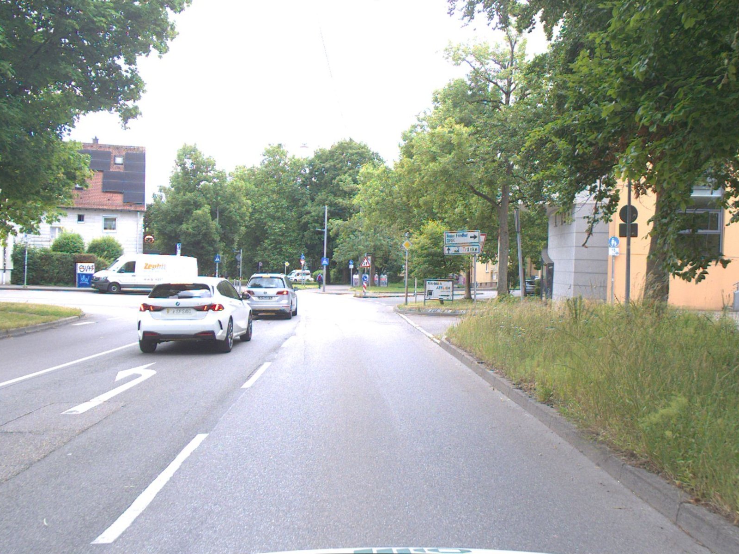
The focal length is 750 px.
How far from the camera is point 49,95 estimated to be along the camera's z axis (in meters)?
21.9

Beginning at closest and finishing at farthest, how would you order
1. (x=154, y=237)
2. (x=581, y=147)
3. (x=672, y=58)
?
(x=672, y=58) < (x=581, y=147) < (x=154, y=237)

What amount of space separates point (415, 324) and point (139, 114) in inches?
421

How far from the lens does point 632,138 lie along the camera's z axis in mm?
8178

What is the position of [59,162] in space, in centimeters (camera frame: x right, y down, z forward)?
(-946, -333, 2277)

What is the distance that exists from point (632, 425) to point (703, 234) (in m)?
2.09

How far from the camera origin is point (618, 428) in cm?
602

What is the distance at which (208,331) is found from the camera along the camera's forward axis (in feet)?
46.3

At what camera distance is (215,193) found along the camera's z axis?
7075cm

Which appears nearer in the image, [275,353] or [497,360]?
[497,360]

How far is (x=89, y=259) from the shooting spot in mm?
51423

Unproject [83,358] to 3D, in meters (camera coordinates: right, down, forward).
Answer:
(-5.47, 1.49, 14.31)

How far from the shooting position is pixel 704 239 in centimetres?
687

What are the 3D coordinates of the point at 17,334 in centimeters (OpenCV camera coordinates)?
(-889, 139, 1888)

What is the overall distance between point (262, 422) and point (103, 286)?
1653 inches

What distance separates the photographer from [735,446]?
182 inches

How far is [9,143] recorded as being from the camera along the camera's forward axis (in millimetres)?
17235

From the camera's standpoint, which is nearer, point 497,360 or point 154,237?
point 497,360

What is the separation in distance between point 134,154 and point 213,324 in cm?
5749

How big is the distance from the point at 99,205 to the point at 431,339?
51.0 m

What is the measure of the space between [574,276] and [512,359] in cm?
2517

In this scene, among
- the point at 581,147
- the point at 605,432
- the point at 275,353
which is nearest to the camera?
the point at 605,432

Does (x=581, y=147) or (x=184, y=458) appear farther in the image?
(x=581, y=147)
